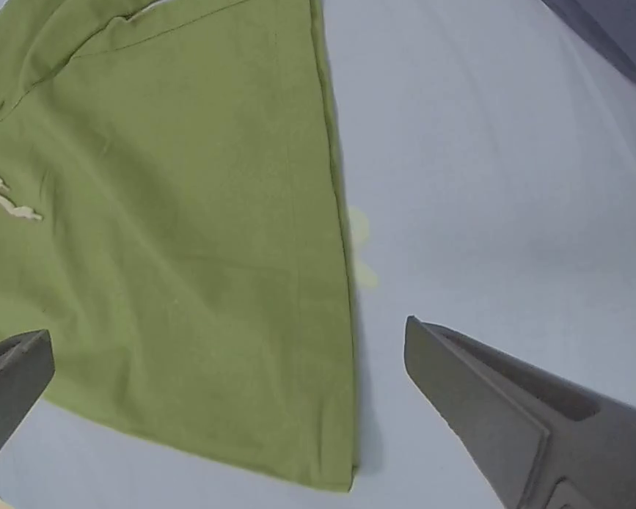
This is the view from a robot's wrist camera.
Can you tell how far the point at <71, 452> is from the camera, in centimeters? Approximately 24.1 centimetres.
Depth estimate for the point at <118, 199>, please. Measure in centimeters. Approximately 20.5 centimetres.
Say how far the point at <0, 243> is from the point at <53, 167>. Measure in centimeters. Approximately 10.9 centimetres.
Which of the point at <240, 117> or the point at <53, 167> is the shorter distance from the camera? The point at <240, 117>.
How much distance separates the camera from the point at <37, 348>, in centimeters? Approximately 7.6 centimetres.
Which lies at a shorter distance from the camera: the point at <0, 243> or the point at <81, 90>? The point at <81, 90>.
How much distance lies between the point at <71, 452> and the point at <240, 117>, point to point, in centimeters? Approximately 27.1 centimetres.
Between the point at <118, 199> and the point at <37, 348>, how far is it, in centimeters? Approximately 15.0 centimetres.
